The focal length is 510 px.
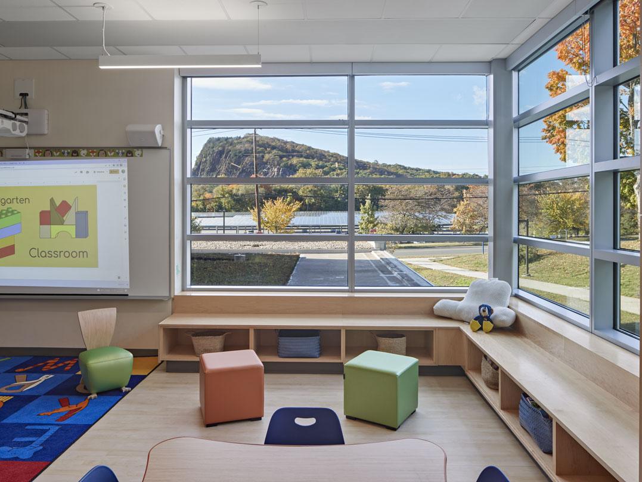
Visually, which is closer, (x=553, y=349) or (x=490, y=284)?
(x=553, y=349)

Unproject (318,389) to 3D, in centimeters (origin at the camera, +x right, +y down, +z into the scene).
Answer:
(-3, 126, 437)

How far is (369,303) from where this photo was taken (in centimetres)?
517

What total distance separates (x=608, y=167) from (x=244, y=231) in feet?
11.2

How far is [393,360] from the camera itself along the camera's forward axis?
387 centimetres

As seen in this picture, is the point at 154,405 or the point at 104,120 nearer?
the point at 154,405

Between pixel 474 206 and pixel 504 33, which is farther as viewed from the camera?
pixel 474 206

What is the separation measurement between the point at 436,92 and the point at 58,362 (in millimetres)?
4715

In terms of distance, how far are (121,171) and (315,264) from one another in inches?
86.4

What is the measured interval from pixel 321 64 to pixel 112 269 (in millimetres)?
2985

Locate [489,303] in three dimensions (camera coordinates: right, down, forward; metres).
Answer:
(1.57, 0.58, 4.84)

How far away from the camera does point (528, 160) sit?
4.91m

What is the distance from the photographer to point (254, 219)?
5.50 m

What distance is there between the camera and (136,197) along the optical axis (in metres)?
5.16

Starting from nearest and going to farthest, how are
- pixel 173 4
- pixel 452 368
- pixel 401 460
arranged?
pixel 401 460 < pixel 173 4 < pixel 452 368

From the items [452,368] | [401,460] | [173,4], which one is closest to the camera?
[401,460]

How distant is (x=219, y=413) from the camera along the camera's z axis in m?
3.61

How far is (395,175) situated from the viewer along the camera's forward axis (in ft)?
18.0

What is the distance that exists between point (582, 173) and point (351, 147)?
2333 millimetres

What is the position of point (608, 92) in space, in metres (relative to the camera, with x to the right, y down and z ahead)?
(1.96, -1.01, 3.55)

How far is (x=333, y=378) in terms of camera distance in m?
4.69

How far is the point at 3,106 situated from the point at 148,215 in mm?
1841

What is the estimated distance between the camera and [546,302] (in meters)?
4.61
